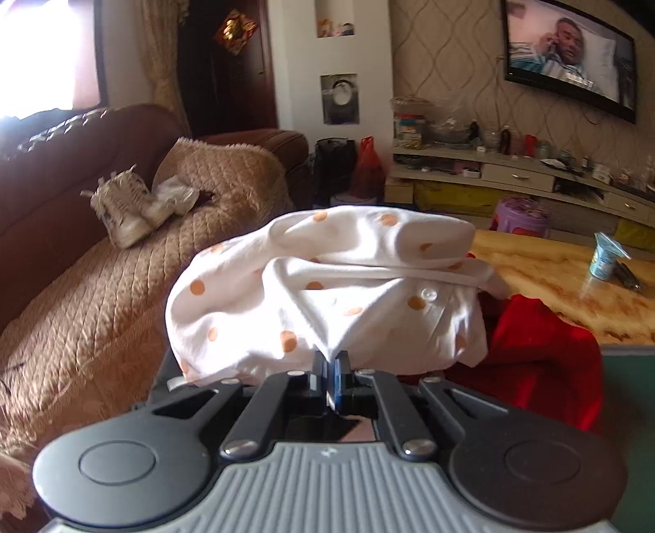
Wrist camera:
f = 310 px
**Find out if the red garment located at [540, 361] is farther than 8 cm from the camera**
Yes.

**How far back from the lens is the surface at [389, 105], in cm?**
Approx. 166.1 cm.

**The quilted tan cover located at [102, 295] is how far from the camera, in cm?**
Approx. 59.8 cm.

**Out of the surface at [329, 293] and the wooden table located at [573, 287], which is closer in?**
The surface at [329, 293].

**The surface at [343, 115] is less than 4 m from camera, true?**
Yes.

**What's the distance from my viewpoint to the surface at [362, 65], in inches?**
Approx. 61.4 in.

